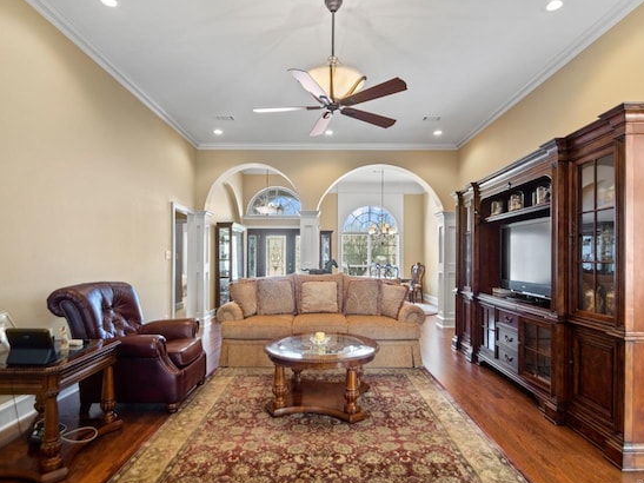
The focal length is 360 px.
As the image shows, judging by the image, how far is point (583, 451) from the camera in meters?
2.49

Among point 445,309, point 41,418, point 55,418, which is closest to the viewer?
point 55,418

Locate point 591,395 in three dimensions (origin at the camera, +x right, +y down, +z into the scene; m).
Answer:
(1.94, 1.10, 2.64)

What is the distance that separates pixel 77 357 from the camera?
2280 mm

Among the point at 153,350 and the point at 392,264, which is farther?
the point at 392,264

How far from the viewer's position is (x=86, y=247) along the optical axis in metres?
3.54

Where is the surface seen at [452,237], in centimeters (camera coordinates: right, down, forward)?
(237, -8, 663)

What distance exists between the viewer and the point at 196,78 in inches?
163

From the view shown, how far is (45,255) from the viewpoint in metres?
3.04

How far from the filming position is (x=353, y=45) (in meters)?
3.46

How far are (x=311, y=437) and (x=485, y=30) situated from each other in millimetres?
3648

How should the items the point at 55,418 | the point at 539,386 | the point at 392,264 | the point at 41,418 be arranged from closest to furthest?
the point at 55,418 < the point at 41,418 < the point at 539,386 < the point at 392,264

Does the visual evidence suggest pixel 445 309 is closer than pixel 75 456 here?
No

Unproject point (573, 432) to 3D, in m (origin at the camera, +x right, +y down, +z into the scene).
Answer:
(1.89, 1.43, 2.75)

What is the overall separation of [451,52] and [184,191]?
4.43m

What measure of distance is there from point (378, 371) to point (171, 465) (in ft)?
7.97

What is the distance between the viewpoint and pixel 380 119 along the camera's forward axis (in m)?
3.57

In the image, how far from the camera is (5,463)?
2266mm

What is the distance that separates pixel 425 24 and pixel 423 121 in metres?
2.38

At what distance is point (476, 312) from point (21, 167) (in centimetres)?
475

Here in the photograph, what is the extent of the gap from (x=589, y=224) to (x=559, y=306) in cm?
68

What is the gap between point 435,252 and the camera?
32.7 ft
